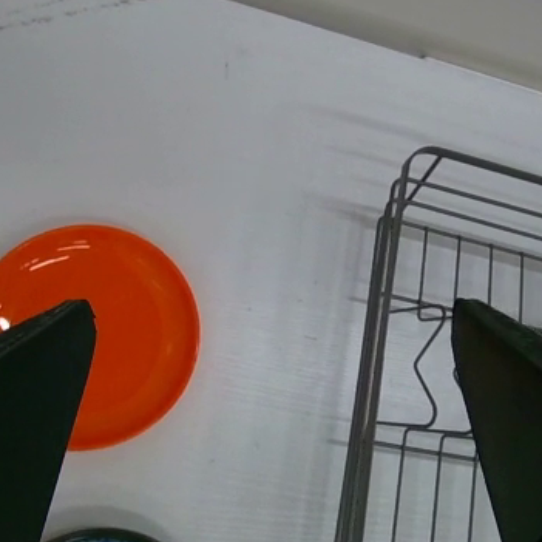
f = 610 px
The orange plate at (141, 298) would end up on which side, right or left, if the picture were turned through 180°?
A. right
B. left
A. right
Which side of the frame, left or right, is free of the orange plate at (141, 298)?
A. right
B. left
A. right
